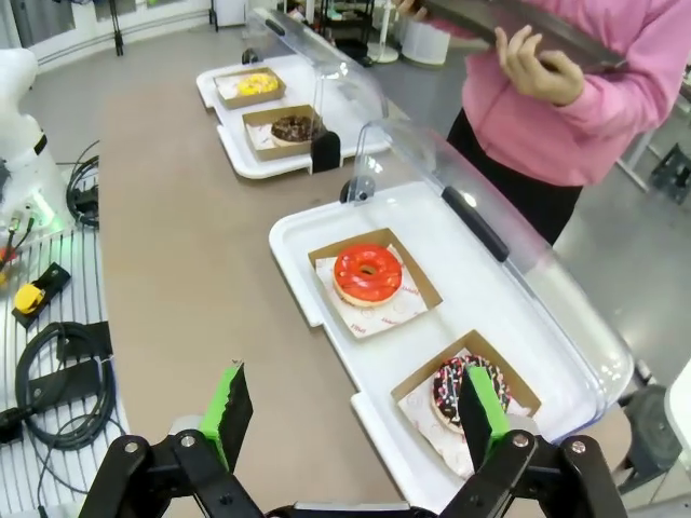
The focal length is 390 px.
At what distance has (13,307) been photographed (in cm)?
59.7

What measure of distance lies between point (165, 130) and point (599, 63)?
81.3 cm

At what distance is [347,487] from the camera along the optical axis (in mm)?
373

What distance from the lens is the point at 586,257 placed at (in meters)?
1.89

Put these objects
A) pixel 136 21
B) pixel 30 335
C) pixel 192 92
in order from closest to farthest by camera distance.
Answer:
pixel 30 335 → pixel 192 92 → pixel 136 21

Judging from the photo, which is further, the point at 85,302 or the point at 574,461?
the point at 85,302

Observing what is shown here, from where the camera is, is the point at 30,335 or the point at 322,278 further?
the point at 30,335

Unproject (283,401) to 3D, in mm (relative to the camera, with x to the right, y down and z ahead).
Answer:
(-72, 155, 428)

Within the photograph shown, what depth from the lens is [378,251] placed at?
0.52m

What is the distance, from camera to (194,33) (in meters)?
3.15

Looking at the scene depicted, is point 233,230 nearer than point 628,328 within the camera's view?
Yes

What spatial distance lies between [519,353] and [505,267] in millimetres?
203

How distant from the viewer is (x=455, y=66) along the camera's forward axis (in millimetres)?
3110

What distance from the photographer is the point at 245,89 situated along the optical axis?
788mm

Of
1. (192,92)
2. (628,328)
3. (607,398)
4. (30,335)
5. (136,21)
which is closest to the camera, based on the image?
(607,398)

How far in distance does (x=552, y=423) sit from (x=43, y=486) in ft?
2.47

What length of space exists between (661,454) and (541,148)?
102.4cm

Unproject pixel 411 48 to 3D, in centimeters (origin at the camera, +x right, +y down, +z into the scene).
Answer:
(54.7, -182.9, 287.9)

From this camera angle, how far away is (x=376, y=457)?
39.6 cm

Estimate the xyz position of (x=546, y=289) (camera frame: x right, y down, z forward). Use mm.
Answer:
(188, 21, 333)

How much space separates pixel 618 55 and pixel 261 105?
0.70 m

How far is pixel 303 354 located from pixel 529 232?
0.30 meters

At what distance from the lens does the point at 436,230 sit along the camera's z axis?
601 mm
